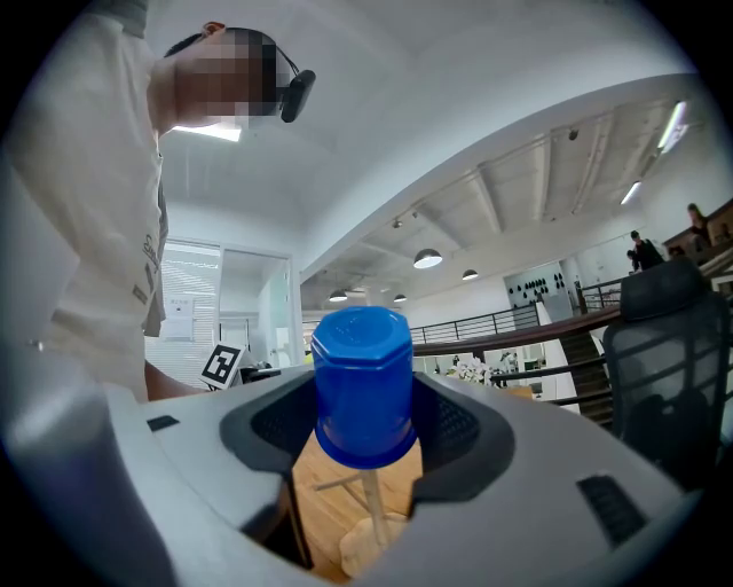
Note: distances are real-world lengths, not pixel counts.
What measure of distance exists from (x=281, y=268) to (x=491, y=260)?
6.457 m

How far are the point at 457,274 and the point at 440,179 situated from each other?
5674 millimetres

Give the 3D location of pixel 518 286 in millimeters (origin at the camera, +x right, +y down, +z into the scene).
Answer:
(5920, -137, 5551)

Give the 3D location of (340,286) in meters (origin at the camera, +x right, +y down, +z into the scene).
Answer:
(-1.002, -0.127, 6.179)

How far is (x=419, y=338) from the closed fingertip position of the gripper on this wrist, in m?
7.144

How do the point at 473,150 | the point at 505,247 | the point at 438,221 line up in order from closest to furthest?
the point at 473,150 < the point at 438,221 < the point at 505,247

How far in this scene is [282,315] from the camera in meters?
2.273

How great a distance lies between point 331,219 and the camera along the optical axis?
202.4 centimetres

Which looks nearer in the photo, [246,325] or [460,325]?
[246,325]

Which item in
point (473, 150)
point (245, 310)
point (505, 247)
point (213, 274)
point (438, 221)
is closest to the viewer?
point (473, 150)

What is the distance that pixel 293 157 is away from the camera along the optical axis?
1992mm

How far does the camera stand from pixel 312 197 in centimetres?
256.6

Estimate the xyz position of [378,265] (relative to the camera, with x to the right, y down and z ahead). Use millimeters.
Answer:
(370, -883, 6242)

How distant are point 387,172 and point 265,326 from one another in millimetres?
2501

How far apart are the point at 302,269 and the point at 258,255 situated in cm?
66.7

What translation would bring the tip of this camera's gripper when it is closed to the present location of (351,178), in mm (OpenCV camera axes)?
(-196, -1357, 1704)

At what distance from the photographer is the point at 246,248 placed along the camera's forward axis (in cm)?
198.4

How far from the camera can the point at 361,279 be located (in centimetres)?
637.1

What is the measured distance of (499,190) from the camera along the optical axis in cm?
323.3

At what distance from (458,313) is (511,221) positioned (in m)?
3.691

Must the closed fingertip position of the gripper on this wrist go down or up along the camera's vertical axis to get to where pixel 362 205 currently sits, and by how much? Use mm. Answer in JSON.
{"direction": "up", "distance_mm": 875}

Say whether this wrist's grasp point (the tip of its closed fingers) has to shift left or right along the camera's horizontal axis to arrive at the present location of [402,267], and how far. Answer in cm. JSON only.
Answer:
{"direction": "right", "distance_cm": 133.4}

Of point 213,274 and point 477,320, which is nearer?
point 213,274

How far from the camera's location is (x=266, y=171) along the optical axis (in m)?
2.072

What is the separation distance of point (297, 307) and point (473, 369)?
2201 millimetres

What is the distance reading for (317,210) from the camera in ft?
7.813

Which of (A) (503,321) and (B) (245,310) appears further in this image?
(A) (503,321)
